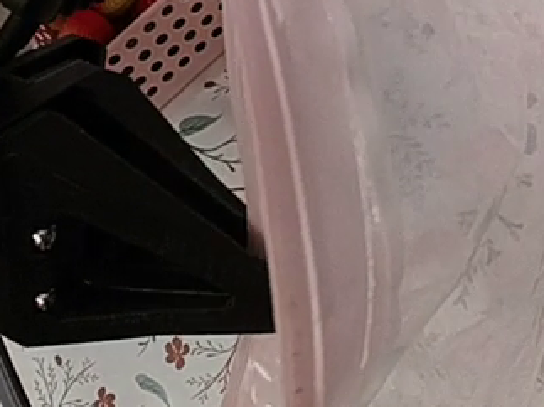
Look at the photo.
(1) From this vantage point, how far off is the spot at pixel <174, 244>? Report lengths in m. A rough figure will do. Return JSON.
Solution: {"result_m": 0.13}
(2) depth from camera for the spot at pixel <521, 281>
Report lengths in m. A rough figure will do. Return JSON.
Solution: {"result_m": 0.28}
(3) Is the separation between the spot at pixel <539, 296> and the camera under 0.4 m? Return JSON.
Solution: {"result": true}
